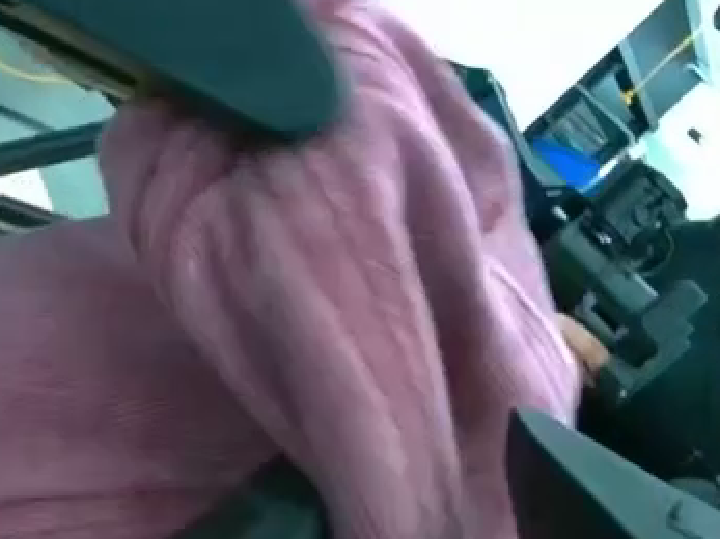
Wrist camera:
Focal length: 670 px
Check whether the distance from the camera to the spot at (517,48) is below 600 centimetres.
Yes
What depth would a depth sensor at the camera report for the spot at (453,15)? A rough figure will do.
It's about 334 centimetres away.
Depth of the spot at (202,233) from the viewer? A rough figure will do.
9 centimetres or so.
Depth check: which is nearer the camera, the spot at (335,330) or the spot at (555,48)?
The spot at (335,330) sits closer.
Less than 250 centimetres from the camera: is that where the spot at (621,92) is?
No
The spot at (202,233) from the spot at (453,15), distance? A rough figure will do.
Estimated: 350 centimetres.
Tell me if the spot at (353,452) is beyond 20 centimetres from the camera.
No
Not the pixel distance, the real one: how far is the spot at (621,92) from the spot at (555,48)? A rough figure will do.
The distance is about 66 centimetres.
